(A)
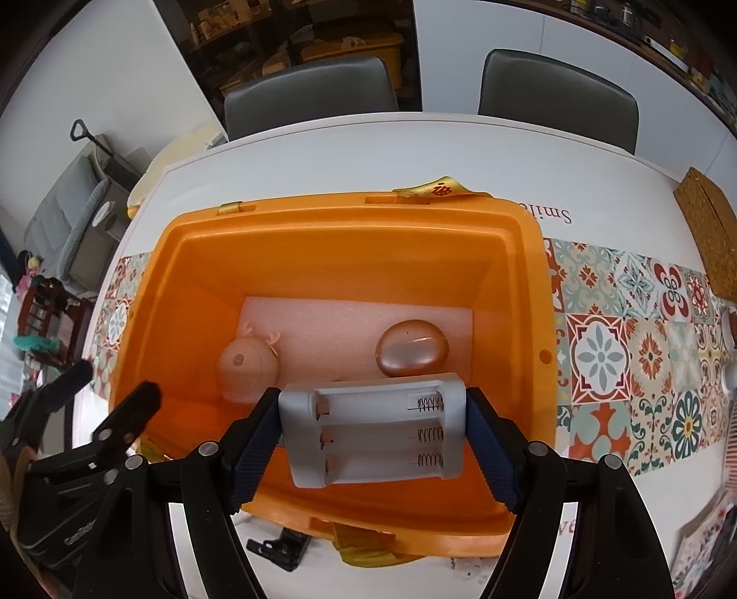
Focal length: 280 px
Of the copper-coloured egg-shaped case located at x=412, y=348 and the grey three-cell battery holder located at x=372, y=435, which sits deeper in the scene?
the copper-coloured egg-shaped case
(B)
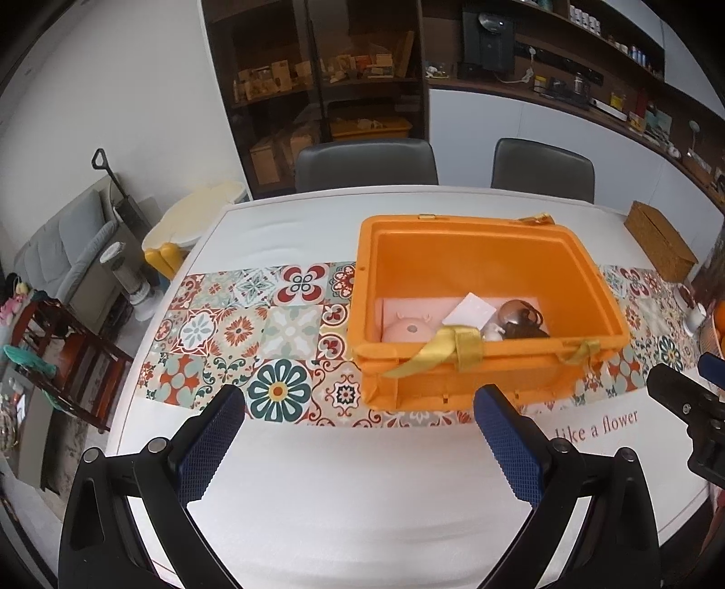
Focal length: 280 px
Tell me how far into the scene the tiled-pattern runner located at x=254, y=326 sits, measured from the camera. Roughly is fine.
approximately 430 mm
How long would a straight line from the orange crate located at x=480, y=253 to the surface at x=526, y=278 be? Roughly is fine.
approximately 98 mm
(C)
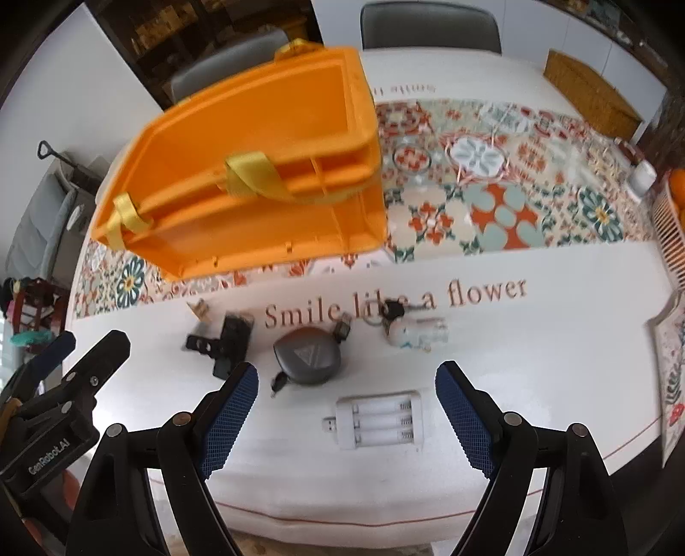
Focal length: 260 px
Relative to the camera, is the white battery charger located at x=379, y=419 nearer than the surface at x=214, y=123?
yes
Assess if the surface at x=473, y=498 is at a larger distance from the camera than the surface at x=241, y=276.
no
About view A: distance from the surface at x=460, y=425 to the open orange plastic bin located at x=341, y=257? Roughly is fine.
approximately 153 mm
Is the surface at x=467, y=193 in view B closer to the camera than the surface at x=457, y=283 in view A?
no
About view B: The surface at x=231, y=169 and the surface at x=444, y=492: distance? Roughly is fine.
approximately 1774 mm
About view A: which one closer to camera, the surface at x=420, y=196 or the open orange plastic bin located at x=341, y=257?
the surface at x=420, y=196
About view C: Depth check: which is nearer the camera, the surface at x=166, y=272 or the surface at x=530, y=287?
the surface at x=530, y=287
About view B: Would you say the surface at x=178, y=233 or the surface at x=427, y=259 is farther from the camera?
the surface at x=178, y=233
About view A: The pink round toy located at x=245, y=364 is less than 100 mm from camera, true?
no
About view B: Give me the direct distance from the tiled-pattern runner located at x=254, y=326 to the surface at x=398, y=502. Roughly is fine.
approximately 334 mm
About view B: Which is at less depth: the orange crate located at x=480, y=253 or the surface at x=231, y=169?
the orange crate located at x=480, y=253
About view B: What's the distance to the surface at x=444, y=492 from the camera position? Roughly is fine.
approximately 253 mm
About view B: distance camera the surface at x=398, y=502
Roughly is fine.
approximately 253 mm
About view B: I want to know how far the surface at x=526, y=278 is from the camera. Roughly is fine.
approximately 362 mm
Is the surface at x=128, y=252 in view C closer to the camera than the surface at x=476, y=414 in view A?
no
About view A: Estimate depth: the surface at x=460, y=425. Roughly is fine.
approximately 105 mm
